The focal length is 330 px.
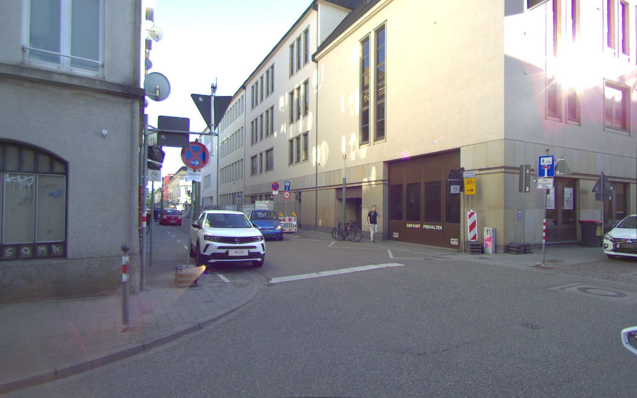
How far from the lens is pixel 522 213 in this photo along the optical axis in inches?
485

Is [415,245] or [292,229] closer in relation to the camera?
[415,245]

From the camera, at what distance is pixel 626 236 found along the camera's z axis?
10.2m

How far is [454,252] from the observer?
11539mm

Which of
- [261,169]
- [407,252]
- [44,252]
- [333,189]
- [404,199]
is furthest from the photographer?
[261,169]

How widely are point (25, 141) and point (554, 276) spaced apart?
10470 millimetres

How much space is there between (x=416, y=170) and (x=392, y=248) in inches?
213

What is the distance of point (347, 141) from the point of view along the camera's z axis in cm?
2042

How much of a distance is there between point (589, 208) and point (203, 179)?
2430 inches

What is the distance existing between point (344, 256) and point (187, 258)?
15.7ft

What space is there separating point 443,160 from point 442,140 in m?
0.97

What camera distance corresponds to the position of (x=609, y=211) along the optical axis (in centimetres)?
1529

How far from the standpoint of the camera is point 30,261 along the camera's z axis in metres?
5.27

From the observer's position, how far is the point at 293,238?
16579mm

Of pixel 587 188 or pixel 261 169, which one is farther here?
pixel 261 169

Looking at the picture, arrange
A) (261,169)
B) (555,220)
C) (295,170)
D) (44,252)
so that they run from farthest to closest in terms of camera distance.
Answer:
1. (261,169)
2. (295,170)
3. (555,220)
4. (44,252)

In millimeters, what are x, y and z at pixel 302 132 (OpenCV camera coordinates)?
(-1481, -5327, 26222)

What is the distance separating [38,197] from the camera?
5568 mm

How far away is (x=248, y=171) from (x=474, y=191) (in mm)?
29905

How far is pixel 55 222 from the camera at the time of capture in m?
5.68

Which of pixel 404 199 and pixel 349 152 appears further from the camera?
pixel 349 152

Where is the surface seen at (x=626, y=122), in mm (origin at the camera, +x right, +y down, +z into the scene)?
(14709, -3651, 15711)

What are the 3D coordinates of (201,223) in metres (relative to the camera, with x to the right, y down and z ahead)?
(-3.33, 0.59, 9.08)
